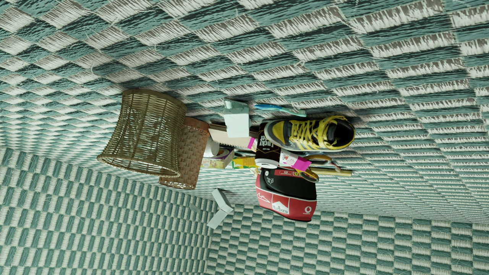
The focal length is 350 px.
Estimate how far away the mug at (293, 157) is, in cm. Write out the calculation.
Opposite edges: (280, 154), (310, 164)
Physical span parallel to the image plane ≈ 10.8 cm
Apparent span = √((310 − 280)² + (164 − 154)²) = 32 px
Distance = focal length × physical span ÷ apparent span = 350 × 10.8 ÷ 32 = 118.1 cm
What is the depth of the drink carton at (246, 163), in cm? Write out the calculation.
Opposite edges: (232, 168), (258, 166)
Physical span parallel to the image plane ≈ 10.6 cm
Apparent span = √((258 − 232)² + (168 − 166)²) = 26 px
Distance = focal length × physical span ÷ apparent span = 350 × 10.6 ÷ 26 = 142.7 cm
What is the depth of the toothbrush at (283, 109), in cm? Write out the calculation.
Opposite edges: (254, 105), (306, 114)
Physical span parallel to the image plane ≈ 13.6 cm
Apparent span = √((306 − 254)² + (114 − 105)²) = 53 px
Distance = focal length × physical span ÷ apparent span = 350 × 13.6 ÷ 53 = 89.8 cm
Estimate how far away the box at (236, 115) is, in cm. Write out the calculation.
Opposite edges: (235, 100), (235, 137)
Physical span parallel to the image plane ≈ 10.4 cm
Apparent span = 137 − 100 = 37 px
Distance = focal length × physical span ÷ apparent span = 350 × 10.4 ÷ 37 = 98.4 cm
